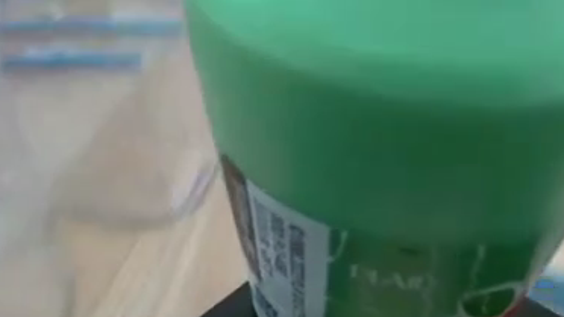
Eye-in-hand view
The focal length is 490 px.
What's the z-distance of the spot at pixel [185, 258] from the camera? about 19.7cm
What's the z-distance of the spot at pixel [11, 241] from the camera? about 20.0cm
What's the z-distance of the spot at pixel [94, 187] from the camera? about 22.2cm
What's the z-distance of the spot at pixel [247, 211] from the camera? about 6.0cm
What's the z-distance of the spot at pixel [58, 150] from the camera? about 23.8cm
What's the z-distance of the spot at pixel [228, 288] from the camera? about 18.8cm
